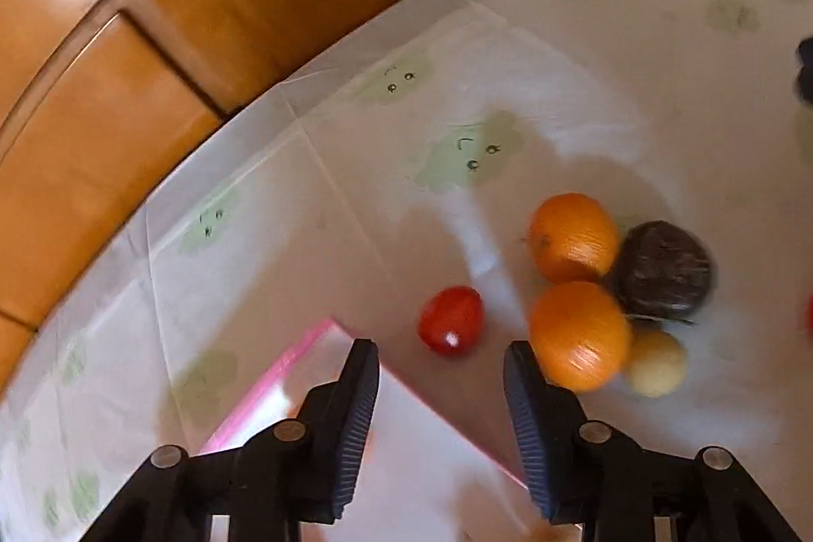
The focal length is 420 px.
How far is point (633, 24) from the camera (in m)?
0.24
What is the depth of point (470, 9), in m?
0.29
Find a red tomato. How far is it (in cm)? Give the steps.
Pixel: (450, 323)
Edges: (450, 287), (450, 355)
Apparent span = 355 - 287 = 68 px
True span ≈ 2.8 cm
Distance = focal length · true span / apparent span = 420 · 2.8 / 68 = 17.3 cm
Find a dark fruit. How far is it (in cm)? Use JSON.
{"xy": [663, 271], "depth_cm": 15.0}
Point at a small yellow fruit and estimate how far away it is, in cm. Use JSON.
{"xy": [655, 369], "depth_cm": 13.6}
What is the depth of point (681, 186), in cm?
18.6
